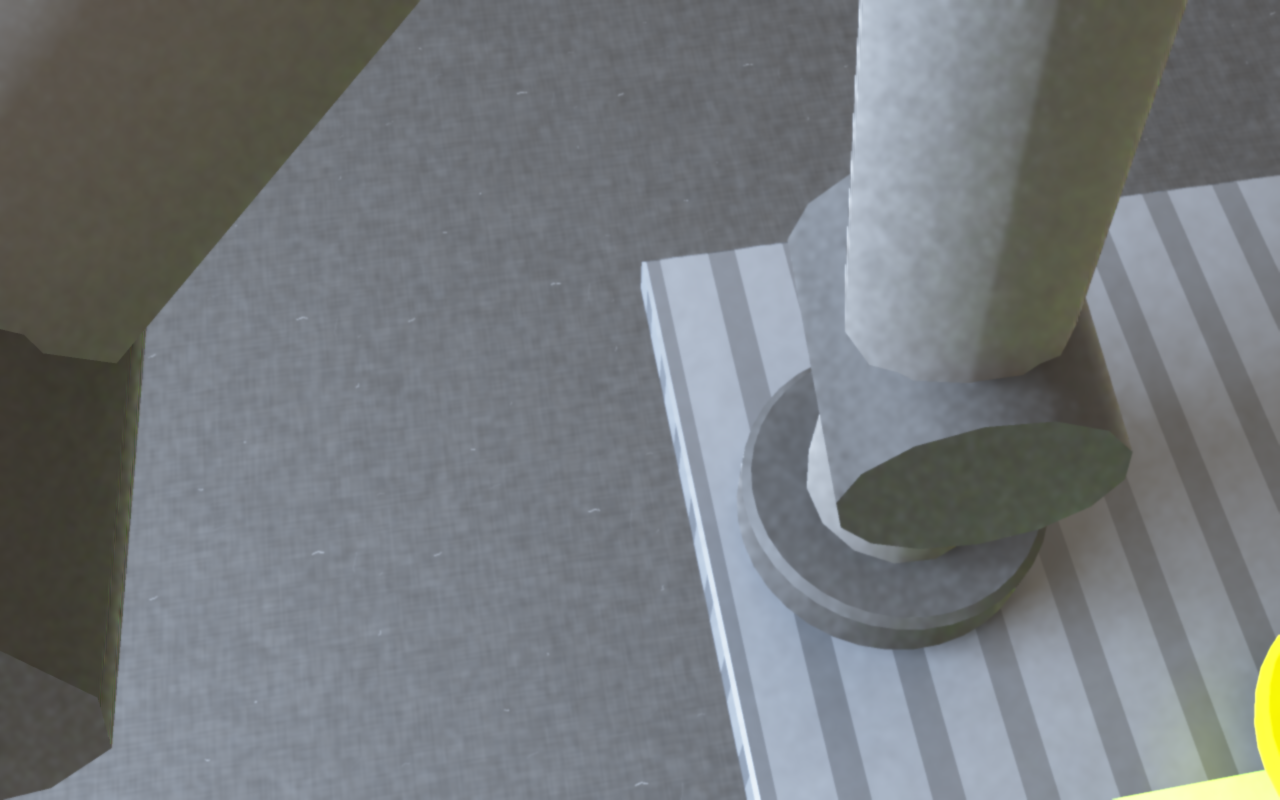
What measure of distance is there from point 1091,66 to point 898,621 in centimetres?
31.4

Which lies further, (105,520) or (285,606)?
(285,606)

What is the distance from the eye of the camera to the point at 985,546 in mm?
598

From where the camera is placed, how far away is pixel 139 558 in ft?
4.689

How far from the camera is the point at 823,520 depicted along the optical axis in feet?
1.969

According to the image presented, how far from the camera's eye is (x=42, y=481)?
0.558 feet

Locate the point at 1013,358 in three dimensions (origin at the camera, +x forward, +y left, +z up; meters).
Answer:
(0.442, -0.120, 0.013)

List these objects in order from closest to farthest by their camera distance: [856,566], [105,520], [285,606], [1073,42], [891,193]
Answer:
[105,520], [1073,42], [891,193], [856,566], [285,606]

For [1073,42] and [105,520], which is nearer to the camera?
[105,520]

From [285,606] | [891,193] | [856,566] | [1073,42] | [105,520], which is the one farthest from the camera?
[285,606]

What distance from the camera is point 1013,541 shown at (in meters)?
0.600

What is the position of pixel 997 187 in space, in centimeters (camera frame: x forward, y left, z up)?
(36.0, -9.4, 5.6)

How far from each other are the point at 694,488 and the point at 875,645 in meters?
0.111

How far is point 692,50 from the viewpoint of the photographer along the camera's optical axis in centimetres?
177.5

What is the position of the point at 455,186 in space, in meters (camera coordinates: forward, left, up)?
(1.665, 0.224, 0.259)

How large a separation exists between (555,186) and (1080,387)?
1.259 metres

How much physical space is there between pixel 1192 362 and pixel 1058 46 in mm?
419

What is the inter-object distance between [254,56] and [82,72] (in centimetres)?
2.0

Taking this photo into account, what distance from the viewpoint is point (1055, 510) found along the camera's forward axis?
51.3 centimetres

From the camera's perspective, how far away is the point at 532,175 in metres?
1.675

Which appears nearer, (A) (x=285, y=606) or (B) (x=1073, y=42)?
(B) (x=1073, y=42)

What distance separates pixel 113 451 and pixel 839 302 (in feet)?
1.119

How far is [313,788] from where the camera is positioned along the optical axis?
1320 millimetres
